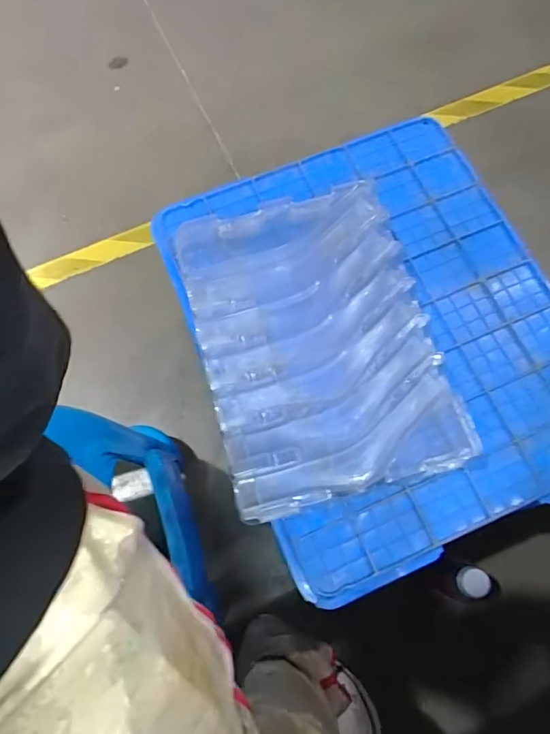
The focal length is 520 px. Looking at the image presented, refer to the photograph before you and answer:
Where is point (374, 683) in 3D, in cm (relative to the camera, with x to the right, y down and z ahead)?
(16.1, 51.5, 83.9)

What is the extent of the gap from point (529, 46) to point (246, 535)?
1.606 m

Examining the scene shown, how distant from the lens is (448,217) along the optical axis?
744 millimetres

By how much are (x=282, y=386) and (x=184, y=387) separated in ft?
1.318

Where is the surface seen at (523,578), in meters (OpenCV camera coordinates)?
(0.427, 0.363, 0.885)

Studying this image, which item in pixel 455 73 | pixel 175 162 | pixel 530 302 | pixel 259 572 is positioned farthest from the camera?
pixel 455 73

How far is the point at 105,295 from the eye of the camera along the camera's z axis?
1003 millimetres

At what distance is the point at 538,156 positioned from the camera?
1195 mm

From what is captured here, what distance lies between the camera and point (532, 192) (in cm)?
117.6

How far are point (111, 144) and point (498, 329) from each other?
1.056m

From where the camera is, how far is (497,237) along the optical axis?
73.3cm

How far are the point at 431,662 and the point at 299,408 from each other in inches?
20.54

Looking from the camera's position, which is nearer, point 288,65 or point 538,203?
point 538,203

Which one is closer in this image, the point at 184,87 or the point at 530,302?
the point at 530,302

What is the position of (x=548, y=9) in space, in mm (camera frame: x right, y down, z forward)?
(791, -1031, 1489)

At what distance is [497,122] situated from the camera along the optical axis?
4.001 feet

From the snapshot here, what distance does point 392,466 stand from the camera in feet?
1.961

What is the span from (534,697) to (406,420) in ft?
1.708

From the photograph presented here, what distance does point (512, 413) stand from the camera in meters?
0.642

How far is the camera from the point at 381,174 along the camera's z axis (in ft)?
2.510

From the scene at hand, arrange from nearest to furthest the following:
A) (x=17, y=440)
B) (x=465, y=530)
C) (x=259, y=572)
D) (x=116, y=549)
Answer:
(x=17, y=440)
(x=116, y=549)
(x=465, y=530)
(x=259, y=572)

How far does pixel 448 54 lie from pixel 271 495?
1.559m

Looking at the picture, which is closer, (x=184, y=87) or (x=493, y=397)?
(x=493, y=397)
